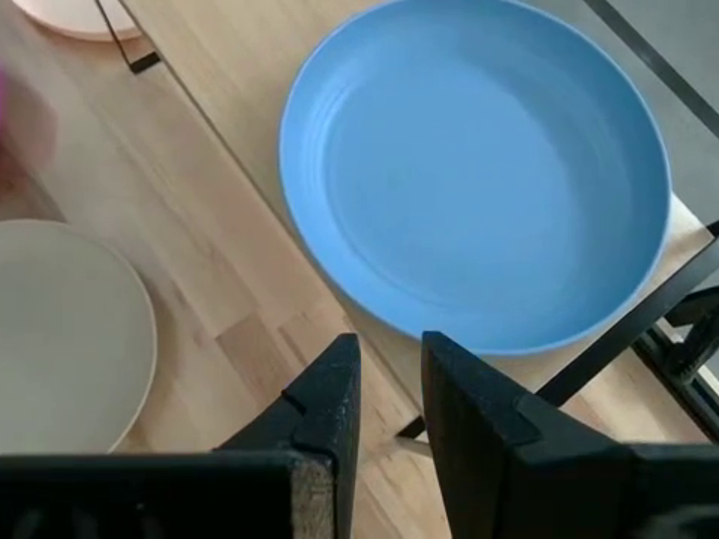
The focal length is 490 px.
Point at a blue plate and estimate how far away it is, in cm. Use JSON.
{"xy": [475, 169], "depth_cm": 25.1}
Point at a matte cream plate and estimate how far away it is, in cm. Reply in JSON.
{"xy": [9, 342], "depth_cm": 36.1}
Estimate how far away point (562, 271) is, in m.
0.235
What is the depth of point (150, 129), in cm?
42.2
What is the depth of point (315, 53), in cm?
23.9
